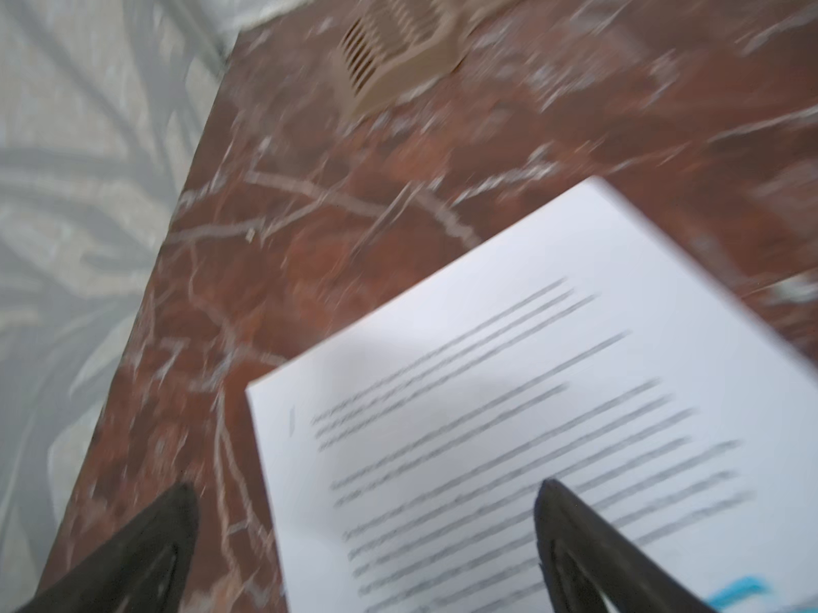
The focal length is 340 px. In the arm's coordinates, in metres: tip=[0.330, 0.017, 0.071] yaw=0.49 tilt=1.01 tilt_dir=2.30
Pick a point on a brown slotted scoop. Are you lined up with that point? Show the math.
Brown slotted scoop: pixel (404, 41)
Spot straight below the gripper: (416, 500)
Gap right in the picture ~ 0.019 m (measured in the arm's xy plane; from this camera angle, the point appears left of the landing spot)
Gap up in the picture ~ 0.264 m
Picture right, in the arm's axes = (cos(yaw), sin(yaw)) = (cos(0.49), sin(0.49)) = (0.882, 0.471)
Picture up, in the arm's axes = (-sin(yaw), cos(yaw)) = (-0.471, 0.882)
Move = gap right * picture right + gap up * picture up = 0.019 * (0.882, 0.471) + 0.264 * (-0.471, 0.882) = (-0.108, 0.242) m
Goal = tip + move = (0.330, 0.017) + (-0.108, 0.242) = (0.222, 0.259) m
Distance to move = sqrt((-0.108)**2 + 0.242**2) = 0.265 m
Lined up (within 0.02 m)? 0.265 >= 0.02, so no
